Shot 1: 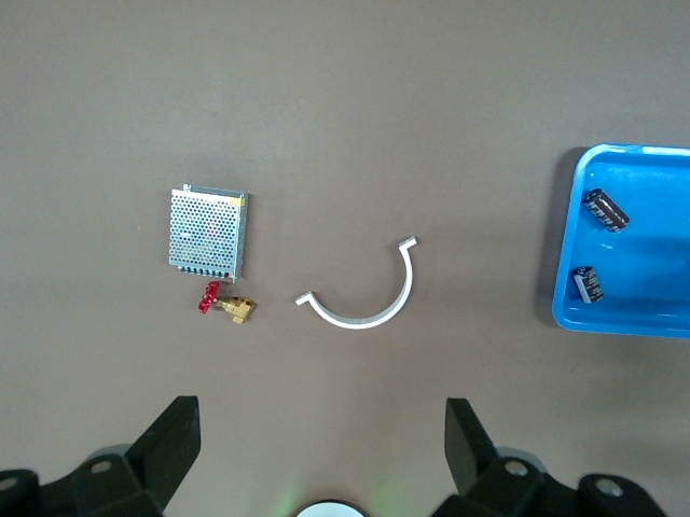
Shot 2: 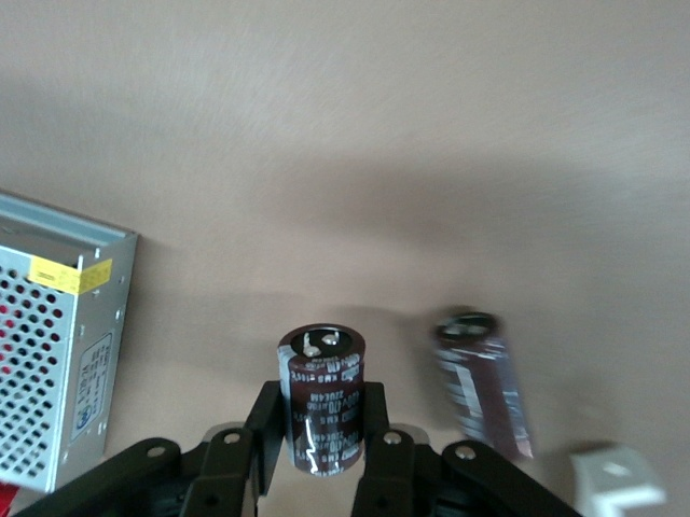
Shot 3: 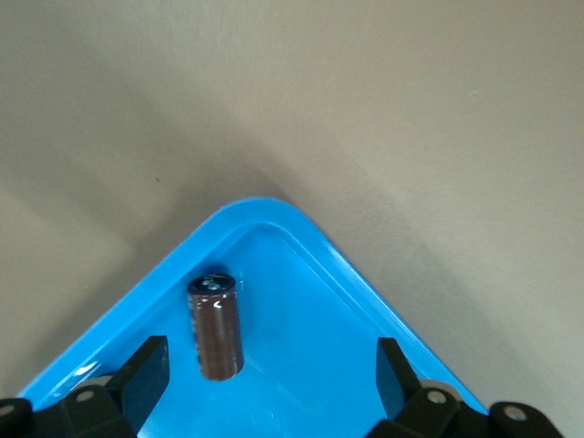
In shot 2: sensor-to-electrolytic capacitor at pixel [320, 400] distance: 5 inches
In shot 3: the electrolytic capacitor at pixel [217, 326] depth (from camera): 8 inches
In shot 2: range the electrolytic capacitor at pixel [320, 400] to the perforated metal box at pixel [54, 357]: 4 inches
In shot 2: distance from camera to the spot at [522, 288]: 7 inches
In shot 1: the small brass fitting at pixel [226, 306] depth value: 25 inches
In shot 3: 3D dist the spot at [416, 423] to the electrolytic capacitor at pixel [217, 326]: 5 inches
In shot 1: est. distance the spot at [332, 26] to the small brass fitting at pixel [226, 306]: 17 inches
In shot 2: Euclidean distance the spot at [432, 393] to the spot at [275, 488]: 4 inches
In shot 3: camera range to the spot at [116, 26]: 7 inches
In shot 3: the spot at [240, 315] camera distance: 9 inches
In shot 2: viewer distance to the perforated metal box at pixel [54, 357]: 6 inches
